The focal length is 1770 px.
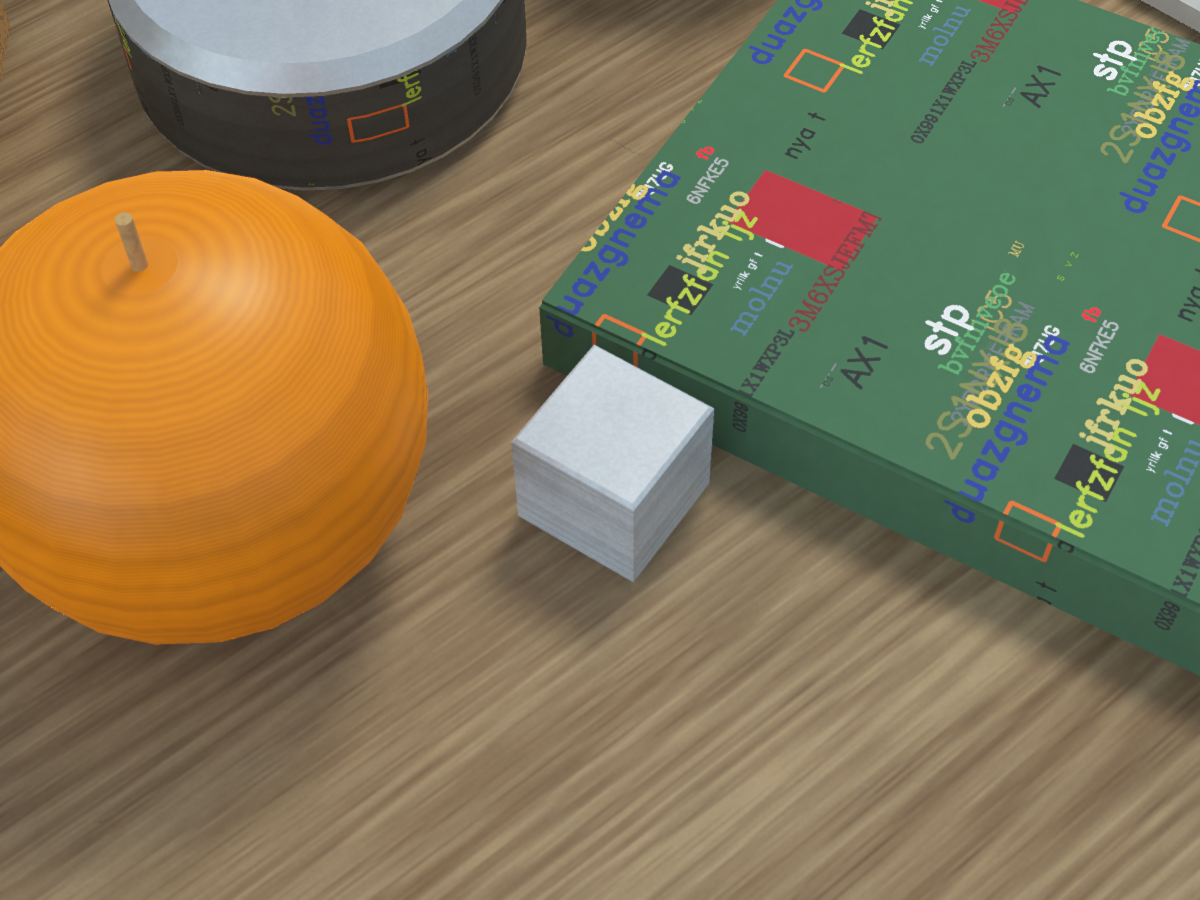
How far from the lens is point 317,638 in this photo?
307 mm

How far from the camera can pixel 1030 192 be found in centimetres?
33.9

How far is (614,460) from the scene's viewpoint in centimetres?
29.7

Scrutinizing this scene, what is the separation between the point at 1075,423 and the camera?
0.308 meters

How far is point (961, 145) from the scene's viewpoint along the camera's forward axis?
1.134ft

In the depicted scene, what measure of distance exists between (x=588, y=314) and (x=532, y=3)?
0.349 ft

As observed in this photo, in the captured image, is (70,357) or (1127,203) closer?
(70,357)

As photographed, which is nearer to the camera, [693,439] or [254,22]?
[693,439]

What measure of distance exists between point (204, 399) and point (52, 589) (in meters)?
0.042

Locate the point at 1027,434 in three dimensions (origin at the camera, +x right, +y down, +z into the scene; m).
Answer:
(0.074, -0.003, 0.307)

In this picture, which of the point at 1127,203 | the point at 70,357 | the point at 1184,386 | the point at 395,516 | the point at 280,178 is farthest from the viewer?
the point at 280,178

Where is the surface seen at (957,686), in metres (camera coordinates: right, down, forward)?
(0.061, 0.040, 0.300)

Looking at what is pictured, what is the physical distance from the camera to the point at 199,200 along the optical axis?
0.272 metres

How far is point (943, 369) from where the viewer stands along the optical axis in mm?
315

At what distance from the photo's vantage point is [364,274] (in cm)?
27.9

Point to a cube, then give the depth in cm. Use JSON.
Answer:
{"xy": [613, 461], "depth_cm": 29.7}

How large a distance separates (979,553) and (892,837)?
0.054 m

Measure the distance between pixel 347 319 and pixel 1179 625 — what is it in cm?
14.5
